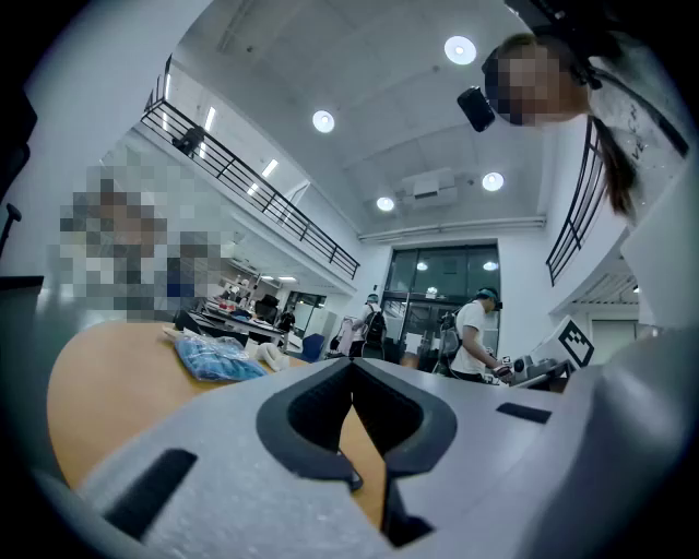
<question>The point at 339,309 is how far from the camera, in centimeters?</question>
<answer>Somewhere near 592.1 cm.</answer>
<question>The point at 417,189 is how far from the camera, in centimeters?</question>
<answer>Somewhere near 388.0 cm.</answer>
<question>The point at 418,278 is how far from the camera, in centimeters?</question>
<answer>Somewhere near 514.0 cm.</answer>
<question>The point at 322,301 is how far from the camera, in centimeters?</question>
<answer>Somewhere near 630.6 cm.</answer>
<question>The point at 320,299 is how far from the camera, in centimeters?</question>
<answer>Somewhere near 635.8 cm.</answer>
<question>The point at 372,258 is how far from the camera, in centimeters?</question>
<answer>Somewhere near 601.5 cm.</answer>
